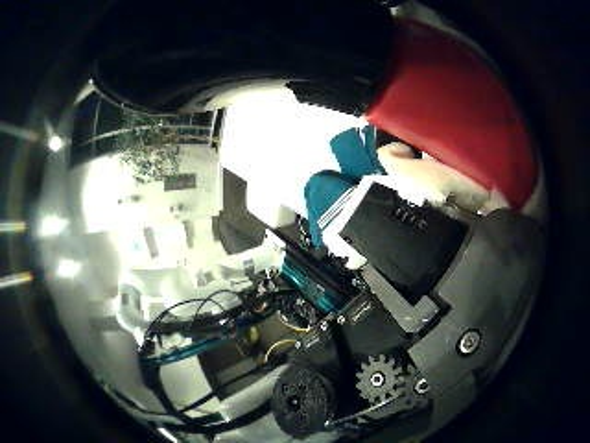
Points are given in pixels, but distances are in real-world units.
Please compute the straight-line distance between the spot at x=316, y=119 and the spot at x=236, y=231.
Around 2.90 m.
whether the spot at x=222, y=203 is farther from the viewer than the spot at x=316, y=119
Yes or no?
yes
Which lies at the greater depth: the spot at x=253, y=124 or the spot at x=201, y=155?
The spot at x=201, y=155 is the more distant one.
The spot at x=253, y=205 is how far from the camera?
About 1.45 m from the camera.
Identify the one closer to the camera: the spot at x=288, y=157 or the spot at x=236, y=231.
Looks like the spot at x=288, y=157.
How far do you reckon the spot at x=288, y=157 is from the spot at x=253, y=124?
Just about 0.41 m.
